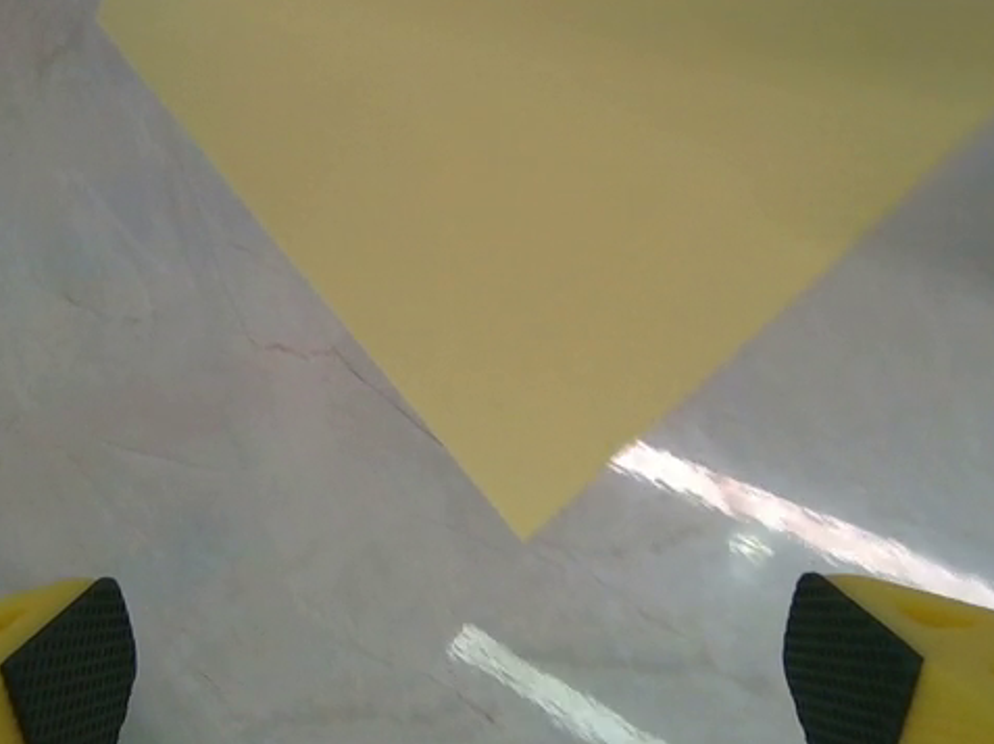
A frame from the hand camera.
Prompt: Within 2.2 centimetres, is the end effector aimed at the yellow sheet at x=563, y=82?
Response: no

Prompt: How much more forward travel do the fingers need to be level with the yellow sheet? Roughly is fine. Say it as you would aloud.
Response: ten centimetres

